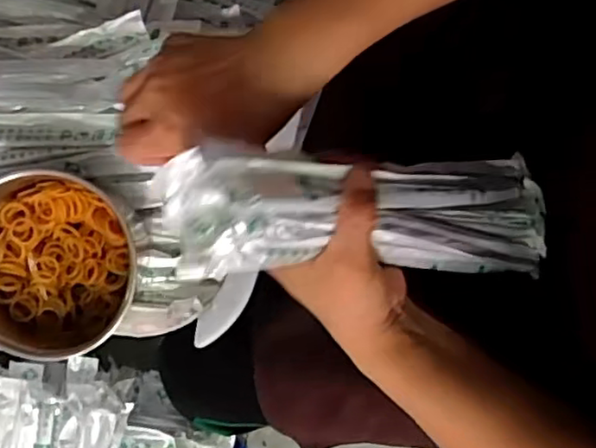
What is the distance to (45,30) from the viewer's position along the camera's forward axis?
1.738 ft

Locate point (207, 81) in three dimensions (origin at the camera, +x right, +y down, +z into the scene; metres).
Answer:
(-0.048, -0.076, 0.341)

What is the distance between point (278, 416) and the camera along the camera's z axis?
0.50 metres

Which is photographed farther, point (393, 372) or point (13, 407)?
point (13, 407)

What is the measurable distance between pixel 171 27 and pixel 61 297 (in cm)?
23.2

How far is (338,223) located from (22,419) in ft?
1.27

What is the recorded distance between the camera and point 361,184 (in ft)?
1.05

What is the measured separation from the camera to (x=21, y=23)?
0.55 metres

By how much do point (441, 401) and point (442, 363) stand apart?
0.02 meters

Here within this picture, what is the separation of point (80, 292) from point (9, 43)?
21.4cm

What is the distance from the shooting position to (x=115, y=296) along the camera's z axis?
0.48 meters

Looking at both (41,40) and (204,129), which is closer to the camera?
(204,129)

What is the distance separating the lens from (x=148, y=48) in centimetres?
49.3

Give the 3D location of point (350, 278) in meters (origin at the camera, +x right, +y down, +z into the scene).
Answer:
(0.027, 0.028, 0.323)

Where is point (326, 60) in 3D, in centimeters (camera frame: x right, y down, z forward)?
(1.6, -8.9, 34.5)

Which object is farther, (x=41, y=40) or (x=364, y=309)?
(x=41, y=40)

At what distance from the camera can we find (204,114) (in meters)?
0.34

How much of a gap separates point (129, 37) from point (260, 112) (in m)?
0.20

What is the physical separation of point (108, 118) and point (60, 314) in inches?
6.06

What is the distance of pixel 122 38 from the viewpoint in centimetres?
50.0

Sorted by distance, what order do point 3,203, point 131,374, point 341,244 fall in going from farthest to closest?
point 131,374 > point 3,203 > point 341,244

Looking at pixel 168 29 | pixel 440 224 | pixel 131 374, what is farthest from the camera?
pixel 131 374

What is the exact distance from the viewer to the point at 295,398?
47.9 centimetres
